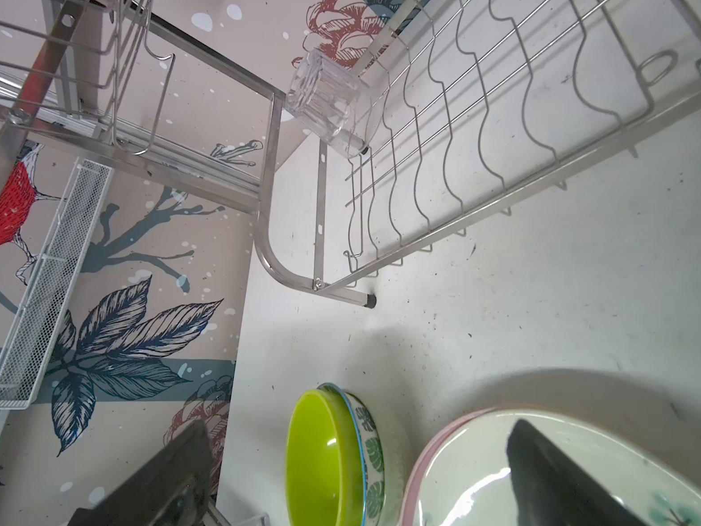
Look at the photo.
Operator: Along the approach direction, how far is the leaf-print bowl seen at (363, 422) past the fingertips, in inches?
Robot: 3.8in
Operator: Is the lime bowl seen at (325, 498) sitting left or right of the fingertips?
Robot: left
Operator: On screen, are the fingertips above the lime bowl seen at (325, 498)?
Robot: yes
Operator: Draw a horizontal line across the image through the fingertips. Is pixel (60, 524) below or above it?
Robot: below
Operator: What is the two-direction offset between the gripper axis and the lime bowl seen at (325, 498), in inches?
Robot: 1.2in to the left; 8.4in down
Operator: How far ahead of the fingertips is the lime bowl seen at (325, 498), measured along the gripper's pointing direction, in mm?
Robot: 92mm
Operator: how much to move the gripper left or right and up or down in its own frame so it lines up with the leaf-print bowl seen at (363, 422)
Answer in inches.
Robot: 0.2in to the right; 4.8in down
